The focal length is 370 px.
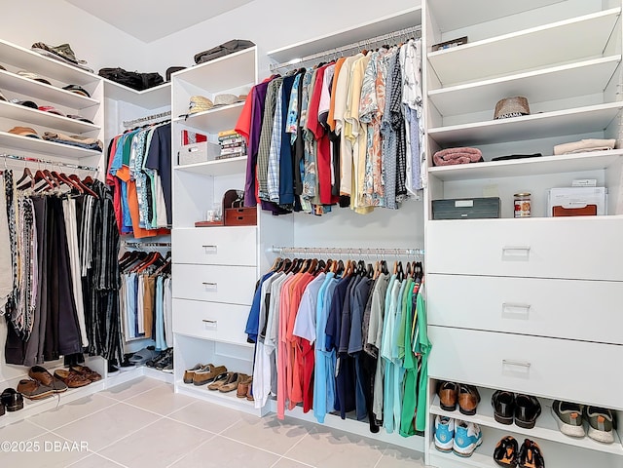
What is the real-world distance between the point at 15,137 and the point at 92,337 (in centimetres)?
138

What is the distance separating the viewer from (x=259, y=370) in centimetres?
218

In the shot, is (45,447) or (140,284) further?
(140,284)

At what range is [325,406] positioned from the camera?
1961 millimetres

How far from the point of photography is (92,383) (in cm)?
267

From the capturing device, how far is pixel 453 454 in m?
1.77

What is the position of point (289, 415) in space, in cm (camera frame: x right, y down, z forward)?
(-14, 112, 232)

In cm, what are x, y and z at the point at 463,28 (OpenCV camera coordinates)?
(85, -115, 209)

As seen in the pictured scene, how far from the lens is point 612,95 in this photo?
5.41ft

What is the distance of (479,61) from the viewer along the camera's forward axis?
186cm

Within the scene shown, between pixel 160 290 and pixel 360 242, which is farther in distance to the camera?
pixel 160 290

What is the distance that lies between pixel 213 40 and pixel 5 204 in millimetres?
1928

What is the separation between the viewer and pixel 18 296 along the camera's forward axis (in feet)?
7.29

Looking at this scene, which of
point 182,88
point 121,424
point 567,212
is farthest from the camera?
point 182,88

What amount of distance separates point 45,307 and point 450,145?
103 inches

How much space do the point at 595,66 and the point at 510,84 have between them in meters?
0.31

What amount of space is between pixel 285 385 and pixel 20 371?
74.0 inches

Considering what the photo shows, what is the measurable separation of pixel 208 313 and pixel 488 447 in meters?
1.76

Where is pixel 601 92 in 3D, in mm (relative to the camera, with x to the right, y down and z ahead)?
(1400, -685, 1810)

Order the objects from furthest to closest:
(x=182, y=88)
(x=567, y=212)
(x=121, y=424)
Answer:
(x=182, y=88), (x=121, y=424), (x=567, y=212)

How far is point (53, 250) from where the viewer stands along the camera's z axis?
2.40 meters

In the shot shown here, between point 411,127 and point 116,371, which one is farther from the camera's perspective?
point 116,371

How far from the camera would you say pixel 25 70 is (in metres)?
2.60
